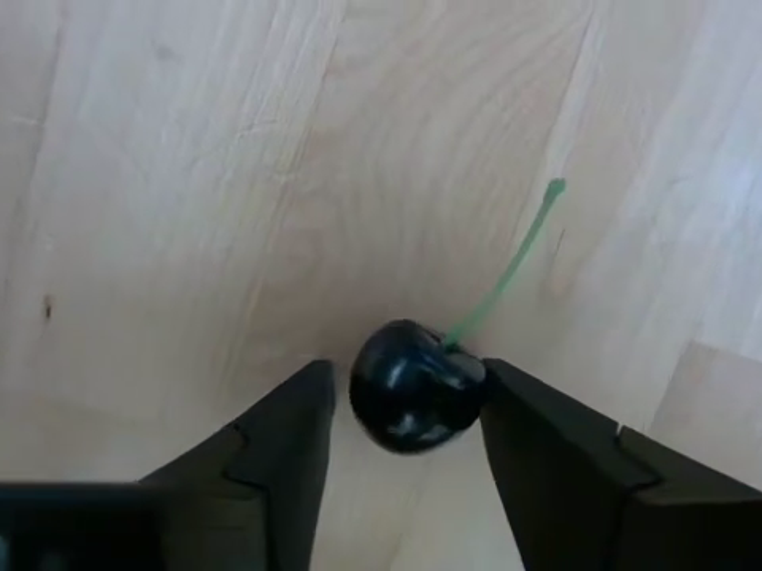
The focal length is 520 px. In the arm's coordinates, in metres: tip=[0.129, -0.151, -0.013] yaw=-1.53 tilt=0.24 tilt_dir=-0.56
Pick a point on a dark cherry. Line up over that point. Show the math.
Dark cherry: pixel (415, 379)
Where the gripper would land: (391, 379)
Offset right in the image ≈ 0.004 m
Offset up in the image ≈ 0.001 m
Image right, in the arm's axes = (cos(yaw), sin(yaw)) = (cos(-1.53), sin(-1.53)) = (0.041, -0.999)
Image up, in the arm's axes = (-sin(yaw), cos(yaw)) = (0.999, 0.041)
Move = offset right · image right + offset up · image up = 0.004 · (0.041, -0.999) + 0.001 · (0.999, 0.041) = (0.001, -0.004) m
Target = tip + move = (0.129, -0.151) + (0.001, -0.004) = (0.130, -0.155) m
Length of the move = √(0.001² + (-0.004)²) = 0.004 m
Already lined up (within 0.02 m)? 0.004 < 0.02, so yes
